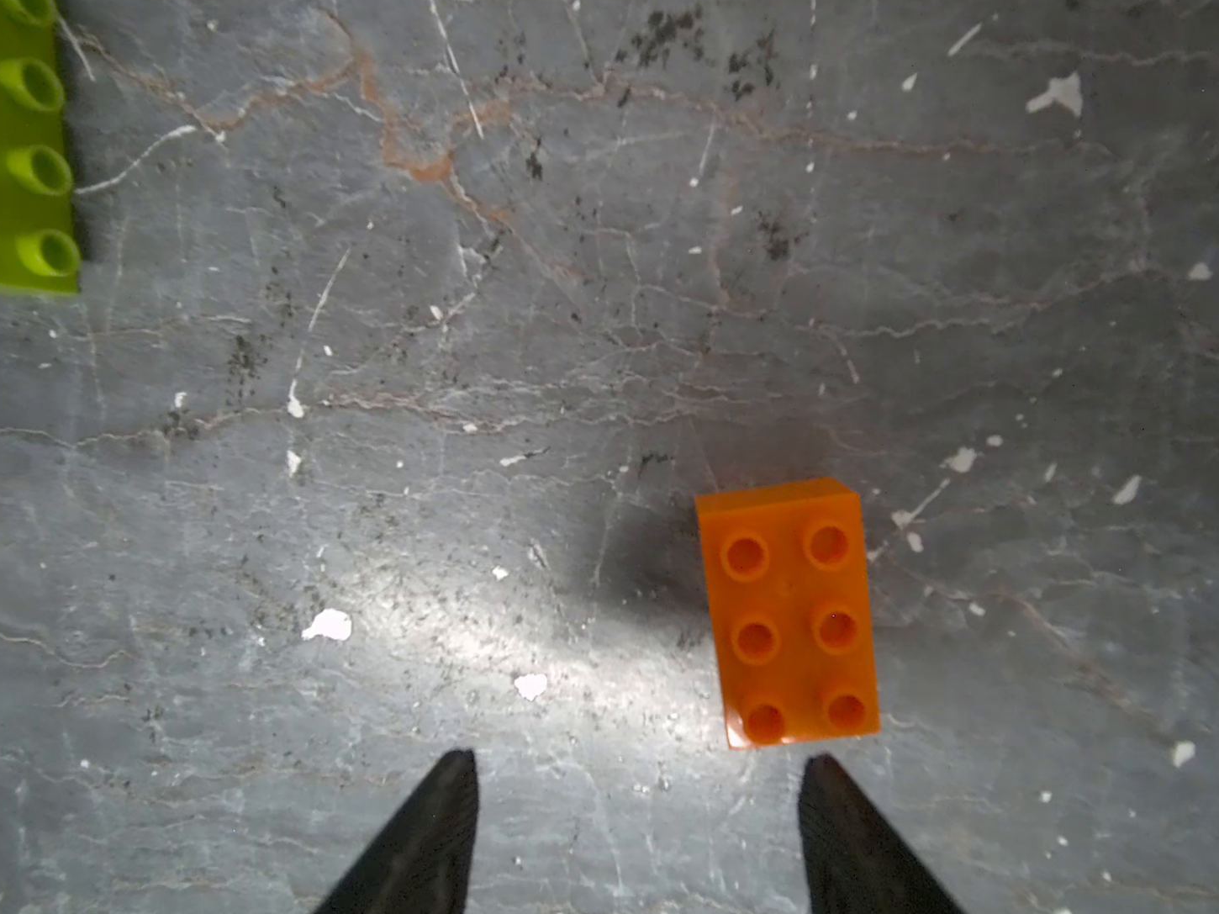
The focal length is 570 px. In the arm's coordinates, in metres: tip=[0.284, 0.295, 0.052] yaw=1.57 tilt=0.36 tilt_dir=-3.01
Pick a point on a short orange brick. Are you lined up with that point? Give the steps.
Short orange brick: pixel (789, 615)
Where the gripper would land: (660, 664)
Error right in the picture ~ 0.027 m
Error up in the picture ~ 0.019 m
Picture right, in the arm's axes = (cos(yaw), sin(yaw)) = (cos(1.57), sin(1.57)) = (0.001, 1.000)
Picture up, in the arm's axes = (-sin(yaw), cos(yaw)) = (-1.000, 0.001)
Move = error right * picture right + error up * picture up = 0.027 * (0.001, 1.000) + 0.019 * (-1.000, 0.001) = (-0.019, 0.027) m
Goal = tip + move = (0.284, 0.295) + (-0.019, 0.027) = (0.265, 0.322) m
Length of the move = sqrt((-0.019)**2 + 0.027**2) = 0.033 m
Lined up (within 0.02 m)? 0.033 >= 0.02, so no
